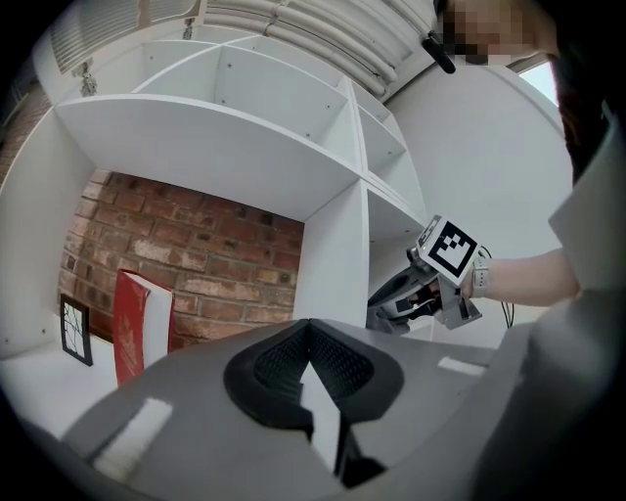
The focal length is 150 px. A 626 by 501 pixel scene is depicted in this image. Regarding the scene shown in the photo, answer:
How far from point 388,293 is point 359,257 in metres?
0.10

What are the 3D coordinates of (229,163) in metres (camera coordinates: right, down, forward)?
(-0.149, -0.156, 0.228)

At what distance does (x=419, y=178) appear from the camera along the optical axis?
699 millimetres

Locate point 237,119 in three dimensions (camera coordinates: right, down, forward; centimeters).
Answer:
(-9.8, -17.2, 14.7)

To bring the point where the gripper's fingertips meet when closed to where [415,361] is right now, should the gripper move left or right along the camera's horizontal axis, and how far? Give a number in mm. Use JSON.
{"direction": "right", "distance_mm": 36}

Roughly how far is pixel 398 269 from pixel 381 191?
0.26 m

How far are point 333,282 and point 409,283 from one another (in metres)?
0.12

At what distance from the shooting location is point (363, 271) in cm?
19.6

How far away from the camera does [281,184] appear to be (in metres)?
0.28

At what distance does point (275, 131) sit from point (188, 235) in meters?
0.36

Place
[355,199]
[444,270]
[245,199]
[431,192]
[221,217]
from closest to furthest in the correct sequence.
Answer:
[444,270]
[355,199]
[245,199]
[221,217]
[431,192]

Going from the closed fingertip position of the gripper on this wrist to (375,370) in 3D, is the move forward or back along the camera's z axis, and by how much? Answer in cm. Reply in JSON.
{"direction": "back", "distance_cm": 6.4}

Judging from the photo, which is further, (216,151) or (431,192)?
(431,192)

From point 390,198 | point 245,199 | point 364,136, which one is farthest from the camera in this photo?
point 364,136

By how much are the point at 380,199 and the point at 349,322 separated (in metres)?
0.23

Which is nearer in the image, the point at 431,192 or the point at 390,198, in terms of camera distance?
the point at 390,198

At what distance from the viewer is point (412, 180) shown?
0.42m

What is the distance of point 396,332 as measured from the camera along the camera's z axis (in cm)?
19.8

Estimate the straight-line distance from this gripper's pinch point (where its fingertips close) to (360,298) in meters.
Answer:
0.10

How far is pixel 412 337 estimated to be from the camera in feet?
1.03

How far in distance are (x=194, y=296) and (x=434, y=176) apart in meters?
1.14

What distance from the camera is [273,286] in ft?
1.42

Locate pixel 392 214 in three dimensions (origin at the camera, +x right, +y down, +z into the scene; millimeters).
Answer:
(186, -78, 307)

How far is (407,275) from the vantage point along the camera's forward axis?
21.8 centimetres

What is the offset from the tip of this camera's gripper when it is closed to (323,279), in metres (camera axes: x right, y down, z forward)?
(0.015, 0.005, 0.168)

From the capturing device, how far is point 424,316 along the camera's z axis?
0.30 meters

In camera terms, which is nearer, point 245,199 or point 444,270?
point 444,270
